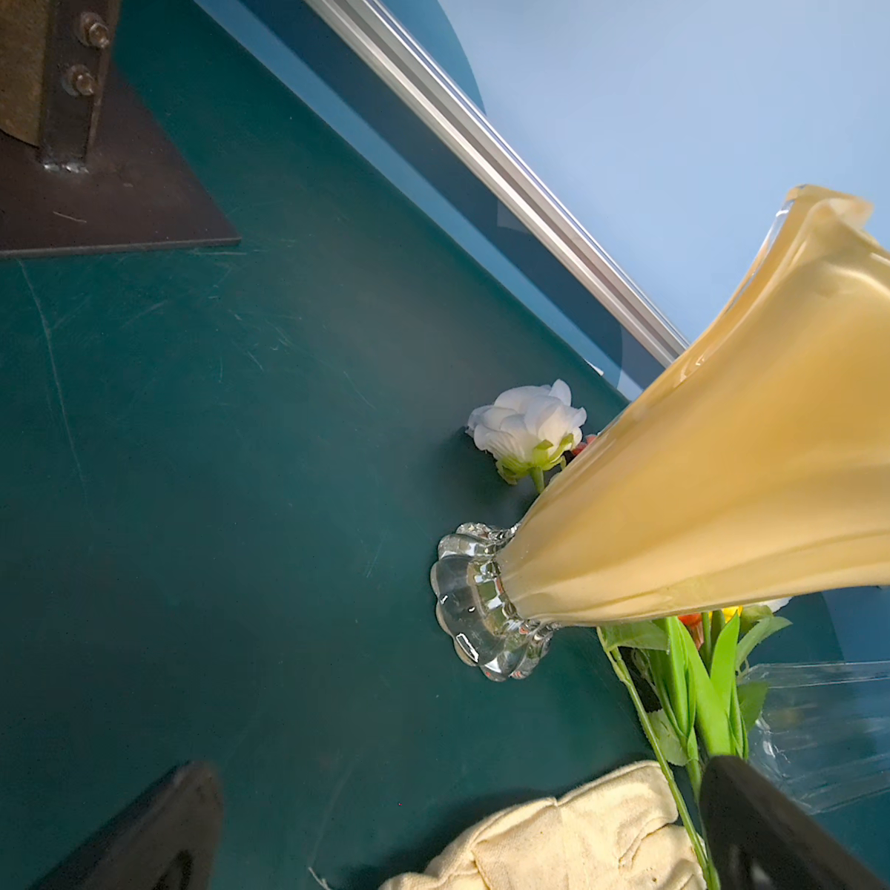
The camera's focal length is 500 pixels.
What is the forward (approach-axis) distance from the jaw tips to the white rose @ (525,428)?

about 0.228 metres

Can you confirm the white rose @ (525,428) lies to the right of the end effector? Write 1 for yes and 0 for no.

1

